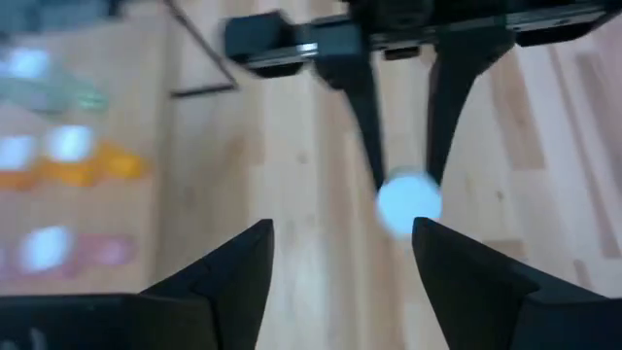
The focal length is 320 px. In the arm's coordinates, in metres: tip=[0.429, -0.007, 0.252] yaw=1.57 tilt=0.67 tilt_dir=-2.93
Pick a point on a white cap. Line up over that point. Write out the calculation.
White cap: pixel (409, 199)
Spot straight below the gripper: (362, 264)
Offset right in the image ≈ 0.031 m
Offset up in the image ≈ 0.025 m
Image right, in the arm's axes = (cos(yaw), sin(yaw)) = (cos(1.57), sin(1.57)) = (0.001, 1.000)
Image up, in the arm's axes = (-sin(yaw), cos(yaw)) = (-1.000, 0.001)
Move = offset right × image right + offset up × image up = 0.031 × (0.001, 1.000) + 0.025 × (-1.000, 0.001) = (-0.025, 0.031) m
Target = tip + move = (0.429, -0.007) + (-0.025, 0.031) = (0.404, 0.024) m
Length of the move = √((-0.025)² + 0.031²) = 0.040 m
Lined up to begin with (within 0.02 m)? 0.040 ≥ 0.02, so no
